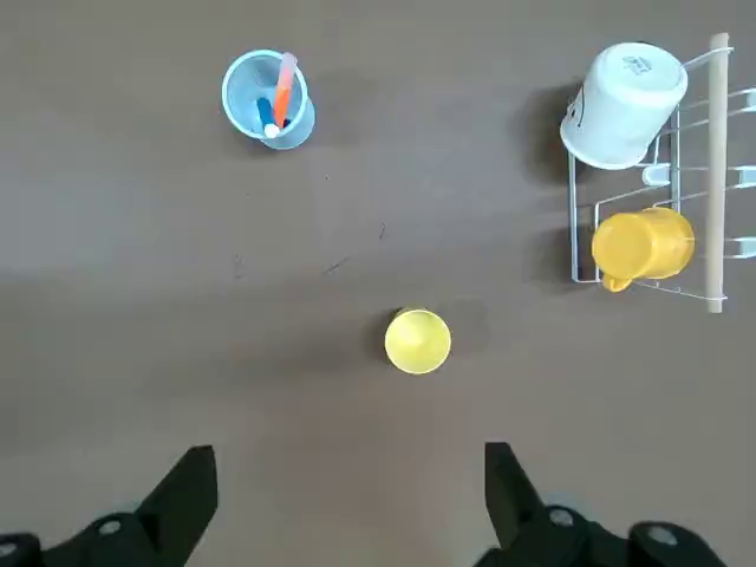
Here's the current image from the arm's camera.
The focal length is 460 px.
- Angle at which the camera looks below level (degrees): 81
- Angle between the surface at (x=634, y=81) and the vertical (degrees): 56
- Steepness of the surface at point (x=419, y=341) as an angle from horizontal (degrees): 14
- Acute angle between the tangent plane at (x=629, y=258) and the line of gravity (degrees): 40
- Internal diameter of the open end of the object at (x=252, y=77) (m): 0.081
